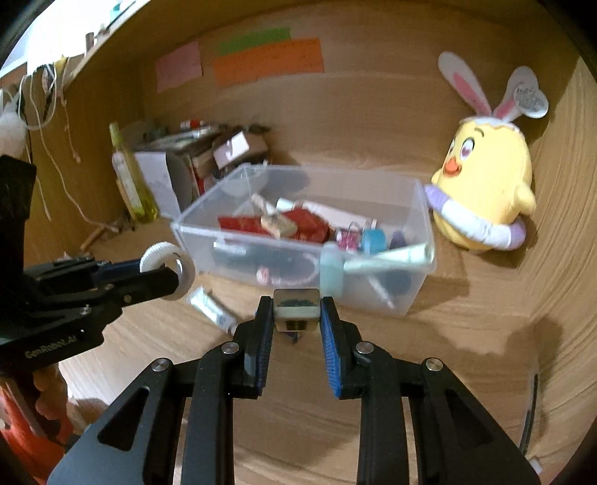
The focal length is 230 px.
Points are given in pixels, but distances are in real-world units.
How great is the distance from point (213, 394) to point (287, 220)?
21.6 cm

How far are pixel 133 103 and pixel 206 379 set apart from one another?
2.126 ft

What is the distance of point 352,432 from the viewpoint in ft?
0.419

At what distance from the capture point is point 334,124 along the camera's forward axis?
342 millimetres

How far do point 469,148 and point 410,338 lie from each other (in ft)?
0.717

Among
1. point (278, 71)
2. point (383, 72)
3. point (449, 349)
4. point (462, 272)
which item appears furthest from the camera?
point (278, 71)

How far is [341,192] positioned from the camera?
0.309 m

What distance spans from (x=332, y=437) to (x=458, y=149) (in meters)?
0.324

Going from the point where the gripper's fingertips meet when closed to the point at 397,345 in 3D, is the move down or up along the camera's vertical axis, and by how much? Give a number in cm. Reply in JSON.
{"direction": "down", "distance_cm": 5.2}

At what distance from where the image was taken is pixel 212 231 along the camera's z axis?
211 millimetres

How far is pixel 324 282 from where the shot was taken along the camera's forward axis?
0.677 ft

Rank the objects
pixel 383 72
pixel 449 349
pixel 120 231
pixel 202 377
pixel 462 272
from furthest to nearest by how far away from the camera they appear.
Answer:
1. pixel 120 231
2. pixel 383 72
3. pixel 462 272
4. pixel 449 349
5. pixel 202 377

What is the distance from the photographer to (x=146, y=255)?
0.446 feet

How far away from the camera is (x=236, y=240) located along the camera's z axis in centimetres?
20.6

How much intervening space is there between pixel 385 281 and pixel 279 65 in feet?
1.209

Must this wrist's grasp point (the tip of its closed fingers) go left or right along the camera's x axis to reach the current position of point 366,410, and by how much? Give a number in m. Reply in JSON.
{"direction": "right", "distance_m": 0.020}

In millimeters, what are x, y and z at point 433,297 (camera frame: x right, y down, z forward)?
(150, 54, 210)

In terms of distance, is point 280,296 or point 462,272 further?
point 462,272

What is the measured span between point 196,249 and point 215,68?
0.360 metres

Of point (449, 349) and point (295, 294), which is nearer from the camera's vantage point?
point (295, 294)

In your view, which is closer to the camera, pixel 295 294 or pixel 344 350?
pixel 344 350

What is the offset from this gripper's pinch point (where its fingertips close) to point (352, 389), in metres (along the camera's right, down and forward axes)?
(0.018, 0.011, -0.064)

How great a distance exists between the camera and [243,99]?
1.173 ft

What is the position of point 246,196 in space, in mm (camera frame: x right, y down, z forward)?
(-76, -80, 354)

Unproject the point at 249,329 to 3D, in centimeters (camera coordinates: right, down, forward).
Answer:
(-1.9, 3.6, 9.4)

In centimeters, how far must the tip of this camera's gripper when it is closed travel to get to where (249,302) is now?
12.2

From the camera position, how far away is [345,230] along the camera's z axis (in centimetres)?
30.3
